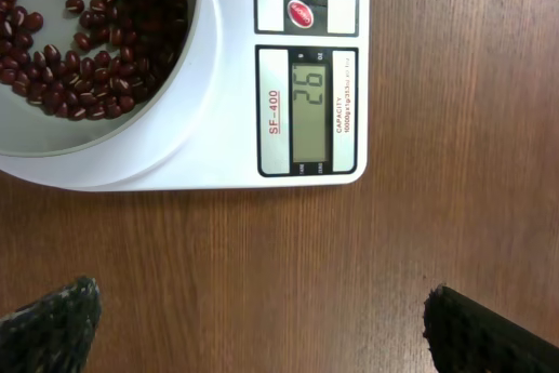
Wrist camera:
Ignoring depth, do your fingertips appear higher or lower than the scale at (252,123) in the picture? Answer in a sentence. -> The fingertips are lower in the picture.
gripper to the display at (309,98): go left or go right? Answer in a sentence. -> I'd say right.
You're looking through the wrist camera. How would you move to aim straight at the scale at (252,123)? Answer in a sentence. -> The offset is 0.8cm to the left and 1.7cm up.
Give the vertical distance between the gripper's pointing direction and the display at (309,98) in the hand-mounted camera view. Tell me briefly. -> Estimate: 2.8cm up.
